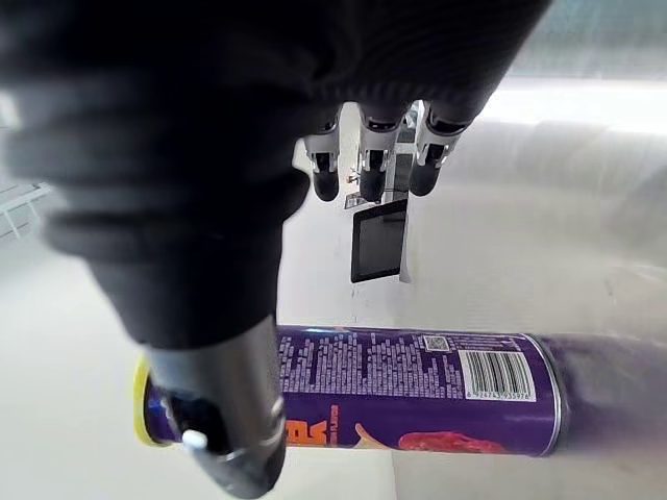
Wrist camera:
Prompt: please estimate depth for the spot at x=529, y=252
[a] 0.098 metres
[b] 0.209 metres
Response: b

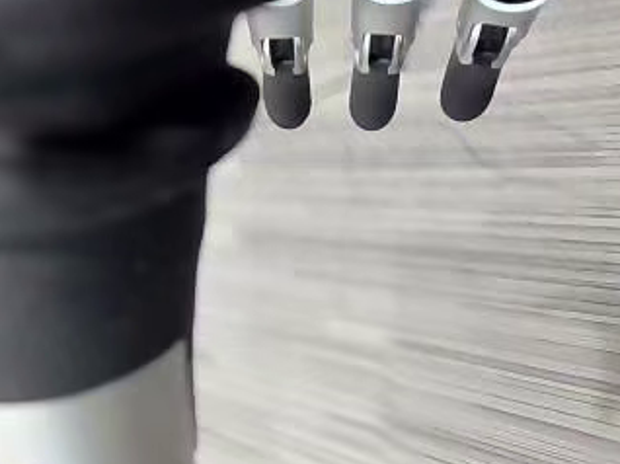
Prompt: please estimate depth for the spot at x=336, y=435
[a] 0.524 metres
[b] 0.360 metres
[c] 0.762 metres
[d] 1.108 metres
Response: c

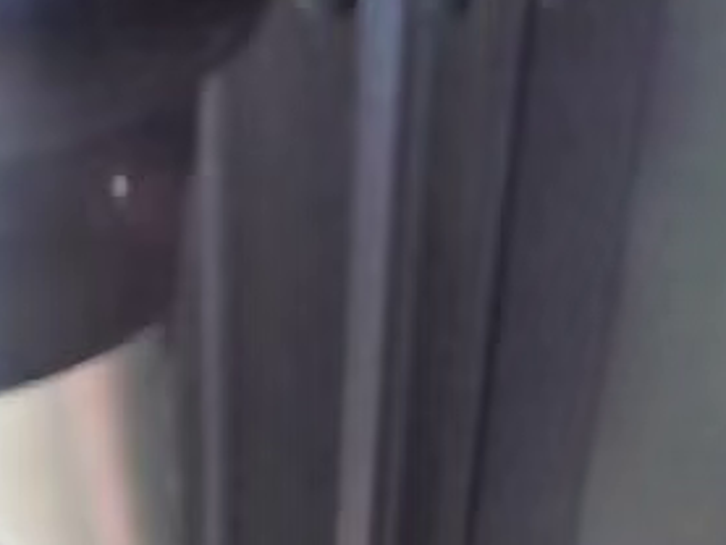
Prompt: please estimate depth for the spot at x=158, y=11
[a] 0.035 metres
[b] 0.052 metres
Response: b

